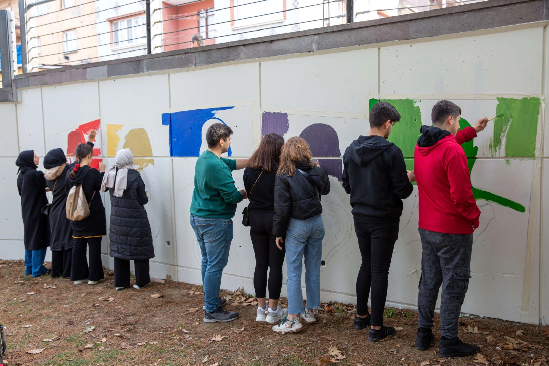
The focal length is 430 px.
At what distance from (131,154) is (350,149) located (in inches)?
131

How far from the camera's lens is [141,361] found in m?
3.77

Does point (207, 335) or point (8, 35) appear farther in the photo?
point (8, 35)

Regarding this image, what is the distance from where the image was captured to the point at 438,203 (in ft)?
10.9

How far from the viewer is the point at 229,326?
4457 millimetres

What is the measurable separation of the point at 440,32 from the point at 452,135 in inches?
50.5

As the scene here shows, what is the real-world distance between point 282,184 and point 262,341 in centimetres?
148

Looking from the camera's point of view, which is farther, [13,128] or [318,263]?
[13,128]

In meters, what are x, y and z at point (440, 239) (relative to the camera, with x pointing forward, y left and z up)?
(3.30, -1.27, -0.43)

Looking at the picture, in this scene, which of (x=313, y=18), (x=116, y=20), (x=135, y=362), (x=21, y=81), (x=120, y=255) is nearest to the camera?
(x=135, y=362)

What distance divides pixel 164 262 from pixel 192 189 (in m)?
1.23

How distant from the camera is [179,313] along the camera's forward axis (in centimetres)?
489

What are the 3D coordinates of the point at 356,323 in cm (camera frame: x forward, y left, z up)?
(409, -78, -133)

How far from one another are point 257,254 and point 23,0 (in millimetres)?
6791

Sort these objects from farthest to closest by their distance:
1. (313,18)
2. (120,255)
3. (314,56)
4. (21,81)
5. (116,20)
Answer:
(116,20)
(313,18)
(21,81)
(120,255)
(314,56)

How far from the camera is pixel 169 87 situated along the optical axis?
234 inches

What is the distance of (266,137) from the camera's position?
4.25 meters

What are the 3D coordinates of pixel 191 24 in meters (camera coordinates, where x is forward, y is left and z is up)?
(19.17, 3.69, 7.08)

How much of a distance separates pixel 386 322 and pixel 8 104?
7381mm

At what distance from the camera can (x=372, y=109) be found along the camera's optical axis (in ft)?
12.2

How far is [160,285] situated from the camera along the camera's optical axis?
6.01 meters

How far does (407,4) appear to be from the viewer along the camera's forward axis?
8.05 m

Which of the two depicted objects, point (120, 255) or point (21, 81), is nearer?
point (120, 255)
